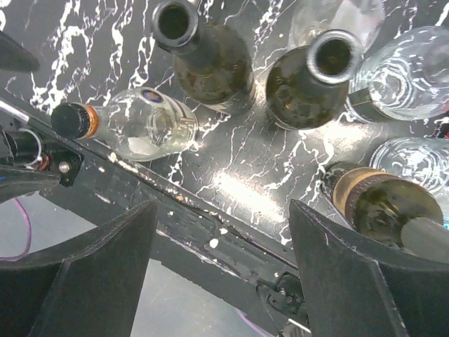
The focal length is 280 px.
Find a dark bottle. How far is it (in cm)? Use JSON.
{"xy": [212, 59], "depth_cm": 20.8}
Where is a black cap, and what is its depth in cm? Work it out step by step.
Location: (71, 121)
Edges: (50, 121), (89, 121)
Span in the image = 89 − 50 = 39 px
True span ≈ 3.0 cm
Distance from the camera = focal length × true span ÷ span in the image = 280 × 3.0 ÷ 39 = 21.5 cm
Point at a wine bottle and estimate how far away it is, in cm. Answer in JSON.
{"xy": [377, 201], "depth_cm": 25.2}
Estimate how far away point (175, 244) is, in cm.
48.9
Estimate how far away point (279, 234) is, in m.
0.460
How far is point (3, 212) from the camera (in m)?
0.537
